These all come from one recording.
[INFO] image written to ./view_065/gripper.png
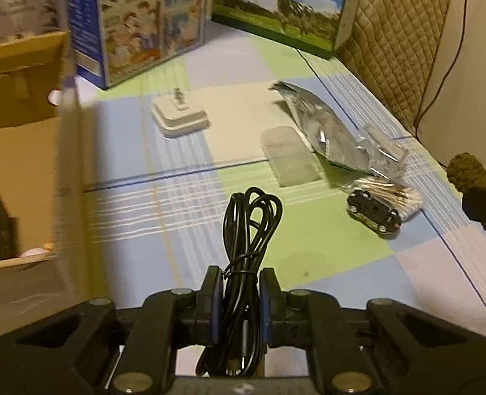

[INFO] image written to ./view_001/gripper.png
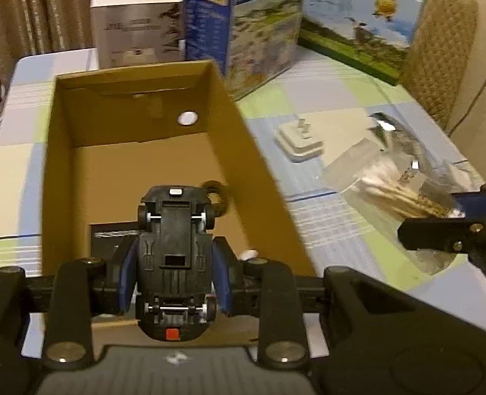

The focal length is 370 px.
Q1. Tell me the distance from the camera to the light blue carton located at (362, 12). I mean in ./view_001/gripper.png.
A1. about 26.5 inches

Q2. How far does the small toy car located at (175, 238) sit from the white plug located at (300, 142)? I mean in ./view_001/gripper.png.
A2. about 16.9 inches

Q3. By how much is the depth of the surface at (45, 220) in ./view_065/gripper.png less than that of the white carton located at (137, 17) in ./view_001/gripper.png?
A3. 4.6 inches

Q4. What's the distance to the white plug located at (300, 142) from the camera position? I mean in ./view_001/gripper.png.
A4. about 21.6 inches

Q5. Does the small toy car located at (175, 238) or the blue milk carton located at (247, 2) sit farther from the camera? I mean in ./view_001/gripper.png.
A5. the blue milk carton

